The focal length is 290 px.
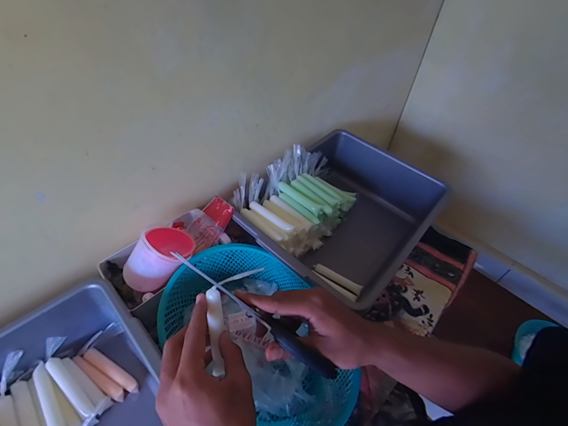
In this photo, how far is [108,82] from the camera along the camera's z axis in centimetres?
35.2

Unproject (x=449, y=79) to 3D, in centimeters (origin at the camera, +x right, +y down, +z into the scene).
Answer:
(46.2, -37.2, 80.5)

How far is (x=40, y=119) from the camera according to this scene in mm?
322

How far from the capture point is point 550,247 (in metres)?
0.945

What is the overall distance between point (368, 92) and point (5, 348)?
0.969 metres

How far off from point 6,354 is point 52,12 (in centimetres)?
41.9

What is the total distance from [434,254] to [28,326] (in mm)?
730

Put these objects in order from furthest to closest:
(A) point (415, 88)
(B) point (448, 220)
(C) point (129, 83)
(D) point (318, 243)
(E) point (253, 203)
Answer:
(B) point (448, 220), (A) point (415, 88), (D) point (318, 243), (E) point (253, 203), (C) point (129, 83)

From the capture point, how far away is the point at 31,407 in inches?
15.32

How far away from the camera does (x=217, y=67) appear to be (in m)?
0.449

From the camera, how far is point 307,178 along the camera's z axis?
0.602 meters

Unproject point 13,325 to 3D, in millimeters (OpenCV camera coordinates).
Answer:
(-359, 149, 384)

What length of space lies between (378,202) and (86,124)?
61.6 centimetres

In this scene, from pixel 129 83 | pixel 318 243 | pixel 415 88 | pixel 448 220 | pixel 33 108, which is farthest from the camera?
pixel 448 220

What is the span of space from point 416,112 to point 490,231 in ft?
1.658

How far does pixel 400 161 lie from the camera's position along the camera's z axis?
657 millimetres

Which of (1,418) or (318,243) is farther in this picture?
(318,243)

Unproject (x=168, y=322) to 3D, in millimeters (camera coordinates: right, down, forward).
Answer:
(-171, 161, 426)

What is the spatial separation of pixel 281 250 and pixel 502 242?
0.962 m

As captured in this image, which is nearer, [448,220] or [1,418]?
[1,418]

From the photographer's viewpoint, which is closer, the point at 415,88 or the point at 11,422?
the point at 11,422

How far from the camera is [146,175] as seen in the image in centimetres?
45.8

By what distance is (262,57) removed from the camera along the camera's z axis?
19.61 inches
